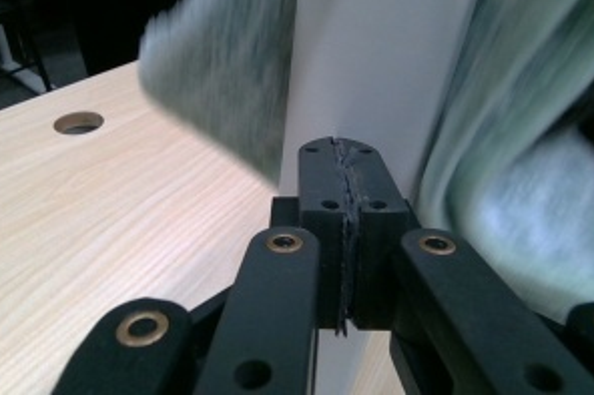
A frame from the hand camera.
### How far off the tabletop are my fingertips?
18.3 cm.

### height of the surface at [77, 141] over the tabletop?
0.0 cm.

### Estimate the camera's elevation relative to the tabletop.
25.2 cm.

